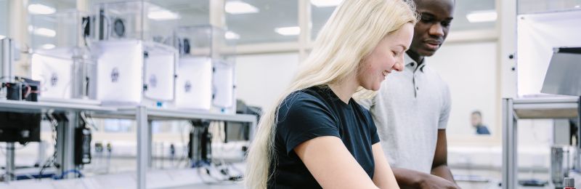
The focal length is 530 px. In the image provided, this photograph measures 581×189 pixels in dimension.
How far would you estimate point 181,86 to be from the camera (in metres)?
3.35

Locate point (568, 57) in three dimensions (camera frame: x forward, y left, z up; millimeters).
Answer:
(1219, -634, 85)

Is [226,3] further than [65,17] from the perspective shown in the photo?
Yes

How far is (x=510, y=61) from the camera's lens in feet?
12.1

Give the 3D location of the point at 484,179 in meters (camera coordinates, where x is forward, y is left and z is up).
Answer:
(3.88, -1.41, -0.61)

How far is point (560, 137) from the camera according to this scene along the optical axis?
3439 mm

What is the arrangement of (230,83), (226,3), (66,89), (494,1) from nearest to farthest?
(66,89) < (230,83) < (494,1) < (226,3)

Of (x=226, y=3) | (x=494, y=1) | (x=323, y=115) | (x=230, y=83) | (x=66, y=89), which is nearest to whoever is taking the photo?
(x=323, y=115)

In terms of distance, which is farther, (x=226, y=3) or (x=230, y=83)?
(x=226, y=3)

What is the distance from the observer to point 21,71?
5.43 m

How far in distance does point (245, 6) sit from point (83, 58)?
2802mm

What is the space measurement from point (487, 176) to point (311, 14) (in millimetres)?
2075

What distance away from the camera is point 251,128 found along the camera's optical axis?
142 inches

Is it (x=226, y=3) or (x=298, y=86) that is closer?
(x=298, y=86)

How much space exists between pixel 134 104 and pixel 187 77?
65 cm

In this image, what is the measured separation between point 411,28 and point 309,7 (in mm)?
4063

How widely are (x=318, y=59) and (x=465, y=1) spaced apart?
4.02 meters

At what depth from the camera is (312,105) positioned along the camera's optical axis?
30.9 inches

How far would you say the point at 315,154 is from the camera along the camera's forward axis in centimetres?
76

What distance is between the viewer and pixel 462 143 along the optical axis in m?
4.41

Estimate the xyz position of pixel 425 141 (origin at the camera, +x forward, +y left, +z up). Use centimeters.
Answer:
(128, -32, -11)

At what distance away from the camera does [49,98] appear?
8.11 ft

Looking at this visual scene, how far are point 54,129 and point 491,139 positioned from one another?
325 cm
